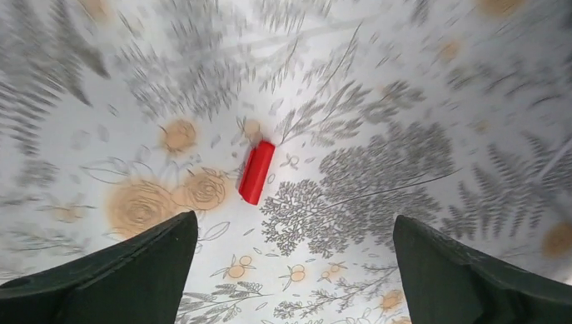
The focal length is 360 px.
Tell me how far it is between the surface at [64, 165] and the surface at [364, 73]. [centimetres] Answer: I'd say 19 centimetres.
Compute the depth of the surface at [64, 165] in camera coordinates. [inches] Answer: The surface at [64, 165] sits about 8 inches away.
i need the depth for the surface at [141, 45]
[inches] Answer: Looks like 8 inches.
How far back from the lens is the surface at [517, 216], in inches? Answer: 12 inches from the camera.
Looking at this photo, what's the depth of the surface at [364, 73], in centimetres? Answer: Maybe 24 centimetres.
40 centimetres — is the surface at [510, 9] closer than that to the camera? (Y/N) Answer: Y.
